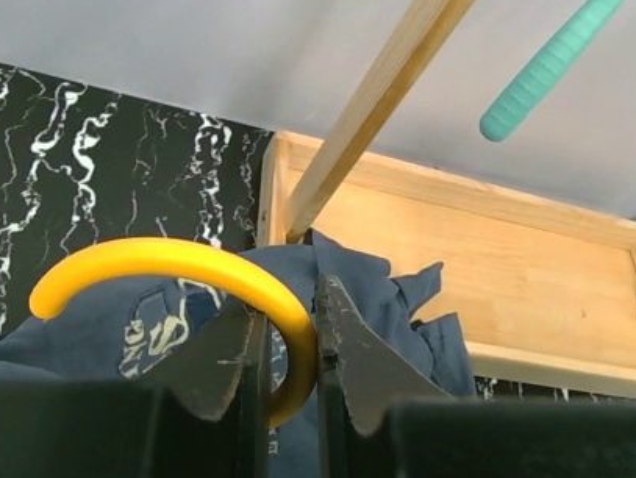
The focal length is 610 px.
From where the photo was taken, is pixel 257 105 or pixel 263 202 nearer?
pixel 263 202

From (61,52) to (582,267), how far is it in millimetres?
703

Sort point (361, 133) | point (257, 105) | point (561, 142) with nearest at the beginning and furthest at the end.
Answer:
point (361, 133) < point (257, 105) < point (561, 142)

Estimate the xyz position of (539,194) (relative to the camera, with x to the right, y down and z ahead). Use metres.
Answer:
(0.322, -0.065, 0.885)

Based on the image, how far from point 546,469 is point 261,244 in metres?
0.60

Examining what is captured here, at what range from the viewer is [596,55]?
0.66 meters

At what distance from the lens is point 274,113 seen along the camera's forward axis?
0.73m

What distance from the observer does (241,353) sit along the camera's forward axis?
98 mm

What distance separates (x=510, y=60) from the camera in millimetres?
663

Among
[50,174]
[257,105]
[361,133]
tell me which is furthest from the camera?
[257,105]

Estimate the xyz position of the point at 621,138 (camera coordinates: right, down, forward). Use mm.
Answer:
(390, -130, 781)

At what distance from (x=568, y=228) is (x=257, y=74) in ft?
1.56

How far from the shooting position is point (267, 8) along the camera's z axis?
0.60 m

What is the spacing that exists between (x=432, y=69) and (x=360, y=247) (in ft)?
0.71

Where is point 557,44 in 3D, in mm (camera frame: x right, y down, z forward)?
(104, -84, 261)

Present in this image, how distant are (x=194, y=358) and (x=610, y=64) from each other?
70.4cm

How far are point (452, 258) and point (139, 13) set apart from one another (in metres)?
0.45

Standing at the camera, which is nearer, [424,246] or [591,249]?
[424,246]

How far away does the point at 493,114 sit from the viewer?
0.915 feet

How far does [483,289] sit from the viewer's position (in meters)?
0.74

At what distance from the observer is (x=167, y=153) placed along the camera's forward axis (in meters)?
0.68

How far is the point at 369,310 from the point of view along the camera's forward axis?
561 millimetres

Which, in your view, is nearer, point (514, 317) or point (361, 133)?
point (361, 133)
